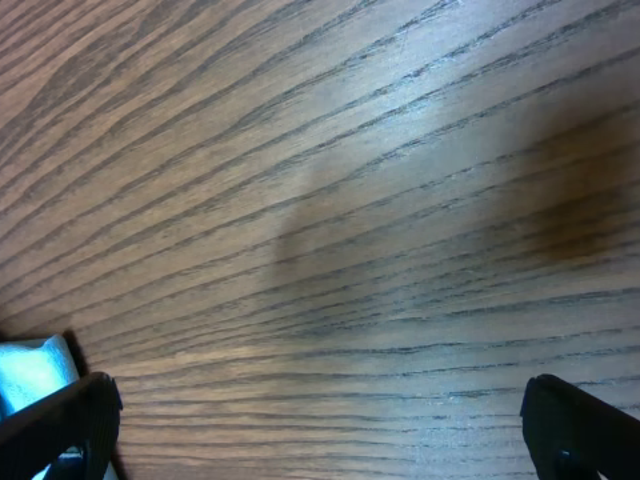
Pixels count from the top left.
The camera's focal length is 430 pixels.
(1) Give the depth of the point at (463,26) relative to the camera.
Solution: 0.110 m
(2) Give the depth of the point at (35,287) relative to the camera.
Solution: 0.199 m
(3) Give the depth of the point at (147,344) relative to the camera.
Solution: 0.185 m
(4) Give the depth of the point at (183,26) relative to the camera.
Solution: 0.136 m
